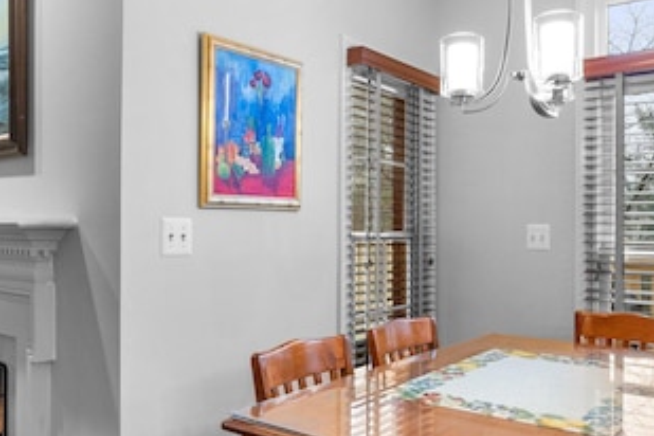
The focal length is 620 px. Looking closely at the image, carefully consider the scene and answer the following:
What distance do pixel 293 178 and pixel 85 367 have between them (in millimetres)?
1003

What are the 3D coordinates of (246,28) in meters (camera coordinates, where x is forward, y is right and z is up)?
(2.30, -0.28, 0.67)

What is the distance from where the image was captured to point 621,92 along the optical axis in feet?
8.80

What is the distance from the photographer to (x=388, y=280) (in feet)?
9.87

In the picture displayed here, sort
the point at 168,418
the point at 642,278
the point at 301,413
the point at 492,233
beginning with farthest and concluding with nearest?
the point at 492,233 > the point at 642,278 > the point at 168,418 > the point at 301,413

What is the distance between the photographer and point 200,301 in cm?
210

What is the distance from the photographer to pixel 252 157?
2.29 metres

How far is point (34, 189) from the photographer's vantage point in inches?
87.8

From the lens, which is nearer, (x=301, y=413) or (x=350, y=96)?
(x=301, y=413)

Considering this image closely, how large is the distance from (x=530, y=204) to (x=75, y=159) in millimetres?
2019

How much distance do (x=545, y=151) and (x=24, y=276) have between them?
2.26 metres

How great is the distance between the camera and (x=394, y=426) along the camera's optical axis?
1.39 metres

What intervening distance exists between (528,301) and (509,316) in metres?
0.13

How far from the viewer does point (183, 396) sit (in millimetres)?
2039

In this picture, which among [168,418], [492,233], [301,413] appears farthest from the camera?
[492,233]

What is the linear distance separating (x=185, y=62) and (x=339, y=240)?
101cm

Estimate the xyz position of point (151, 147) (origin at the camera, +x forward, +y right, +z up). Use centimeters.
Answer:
(197, -53, 21)

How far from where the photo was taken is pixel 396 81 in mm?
3074

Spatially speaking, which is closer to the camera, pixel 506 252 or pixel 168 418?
pixel 168 418

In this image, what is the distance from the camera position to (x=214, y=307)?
2.15 meters

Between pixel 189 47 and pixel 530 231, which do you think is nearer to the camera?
pixel 189 47

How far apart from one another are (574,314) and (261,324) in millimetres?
1332

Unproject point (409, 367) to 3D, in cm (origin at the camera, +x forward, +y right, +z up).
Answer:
(195, 27, -48)
